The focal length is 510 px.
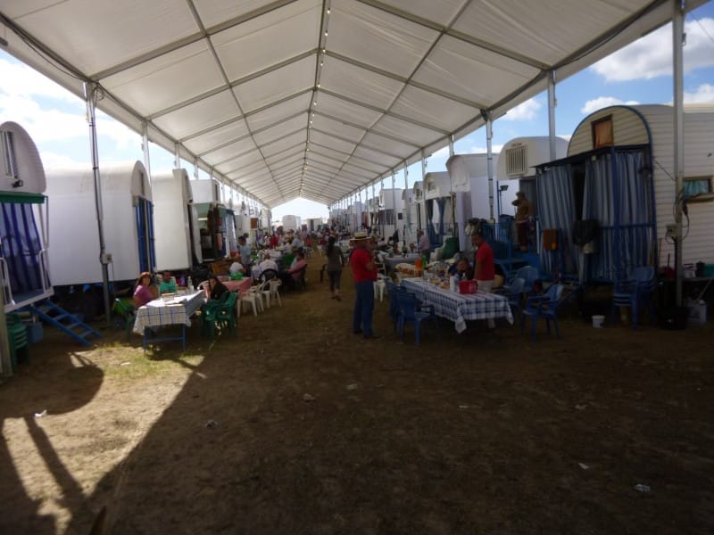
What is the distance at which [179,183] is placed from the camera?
13.2 metres

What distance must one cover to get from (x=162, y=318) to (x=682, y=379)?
642 centimetres

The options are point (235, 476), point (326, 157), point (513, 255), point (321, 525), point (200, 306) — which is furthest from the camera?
point (326, 157)

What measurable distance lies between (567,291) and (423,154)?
10.3m

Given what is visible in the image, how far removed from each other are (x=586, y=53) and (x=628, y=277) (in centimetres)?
377

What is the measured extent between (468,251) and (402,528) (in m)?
10.6

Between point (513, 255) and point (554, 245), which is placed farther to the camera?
point (513, 255)

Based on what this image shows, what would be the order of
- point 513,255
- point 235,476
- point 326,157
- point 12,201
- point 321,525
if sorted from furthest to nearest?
point 326,157, point 513,255, point 12,201, point 235,476, point 321,525

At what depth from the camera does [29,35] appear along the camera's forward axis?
6.76 meters

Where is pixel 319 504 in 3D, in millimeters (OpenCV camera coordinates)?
(-231, 1480, 3156)

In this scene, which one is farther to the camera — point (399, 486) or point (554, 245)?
point (554, 245)

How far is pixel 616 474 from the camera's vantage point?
333 cm

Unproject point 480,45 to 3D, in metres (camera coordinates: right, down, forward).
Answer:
(2.20, -3.95, 9.00)

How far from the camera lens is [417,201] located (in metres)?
18.9

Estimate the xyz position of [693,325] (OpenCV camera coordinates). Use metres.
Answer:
(4.82, 0.82, 7.23)

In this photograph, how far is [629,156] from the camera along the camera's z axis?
7.46 metres

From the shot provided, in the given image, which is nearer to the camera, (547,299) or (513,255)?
(547,299)

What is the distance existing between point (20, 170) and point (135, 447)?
18.0ft

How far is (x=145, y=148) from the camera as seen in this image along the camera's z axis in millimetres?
12047

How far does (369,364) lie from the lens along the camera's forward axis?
247 inches

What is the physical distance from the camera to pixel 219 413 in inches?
191

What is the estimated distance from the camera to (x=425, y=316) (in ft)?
23.3

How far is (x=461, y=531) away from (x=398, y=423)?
1.57 metres
